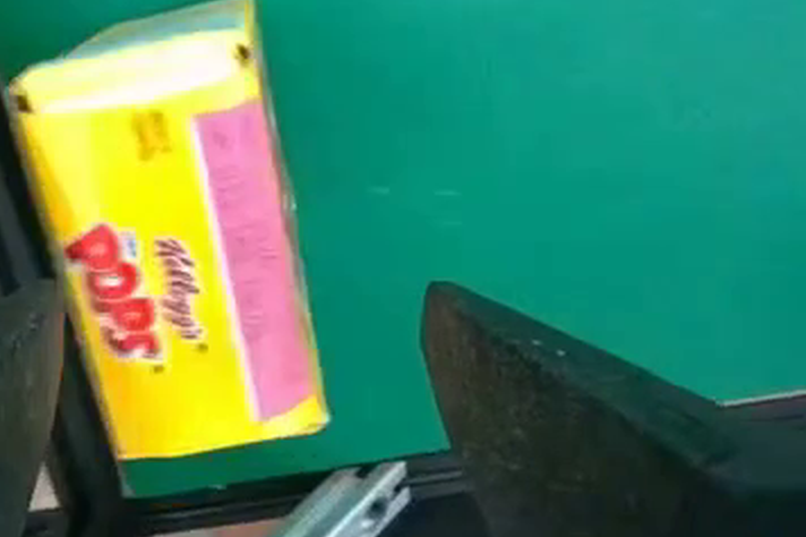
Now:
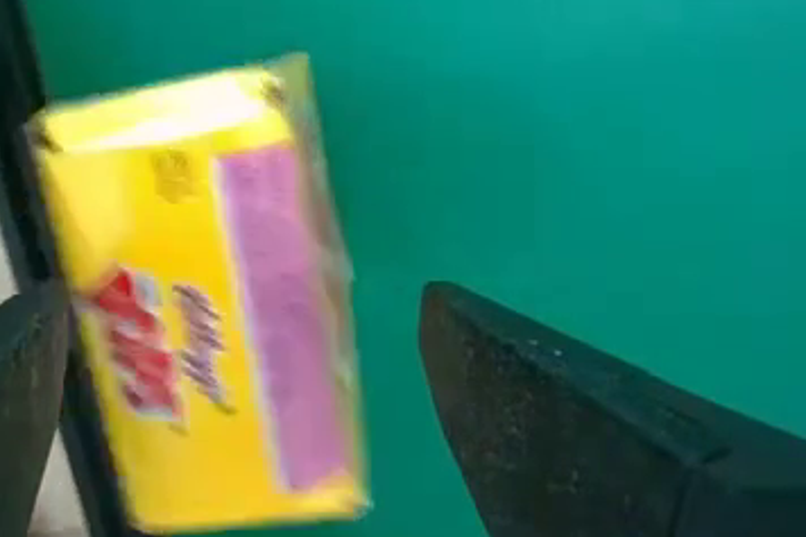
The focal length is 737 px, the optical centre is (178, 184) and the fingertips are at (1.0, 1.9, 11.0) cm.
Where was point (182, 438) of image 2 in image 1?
[159, 375]
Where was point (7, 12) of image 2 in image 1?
out of view
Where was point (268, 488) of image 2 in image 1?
[239, 416]
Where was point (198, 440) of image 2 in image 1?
[174, 376]
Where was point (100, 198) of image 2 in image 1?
[79, 159]
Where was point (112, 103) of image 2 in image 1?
[87, 63]
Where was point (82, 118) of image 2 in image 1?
[59, 79]
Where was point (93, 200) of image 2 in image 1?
[72, 161]
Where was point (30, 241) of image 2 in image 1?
out of view
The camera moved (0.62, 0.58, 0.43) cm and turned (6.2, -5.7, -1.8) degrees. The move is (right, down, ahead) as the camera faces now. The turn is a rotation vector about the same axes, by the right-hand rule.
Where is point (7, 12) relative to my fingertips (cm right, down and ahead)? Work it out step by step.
Same point in image 1: out of view, so can't triangulate
Estimated depth ≈ 22.6 cm
Right of the camera = (x - centre x) · depth / focal length = (7 - 178) · 22.6 / 737 = -5.2 cm
Down from the camera = (y - centre y) · depth / focal length = (12 - 184) · 22.6 / 737 = -5.3 cm
Offset = (right, down, depth) - fingertips = (-5.2, -5.3, 22.6) - (1.0, 1.9, 11.0) = (-6.2, -7.2, 11.6) cm
Between the fingers? no
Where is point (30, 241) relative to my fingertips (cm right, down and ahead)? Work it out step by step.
Same point in image 1: out of view, so can't triangulate
Estimated depth ≈ 23.6 cm
Right of the camera = (x - centre x) · depth / focal length = (30 - 178) · 23.6 / 737 = -4.7 cm
Down from the camera = (y - centre y) · depth / focal length = (241 - 184) · 23.6 / 737 = 1.8 cm
Offset = (right, down, depth) - fingertips = (-4.7, 1.8, 23.6) - (1.0, 1.9, 11.0) = (-5.7, -0.1, 12.6) cm
Between the fingers? no
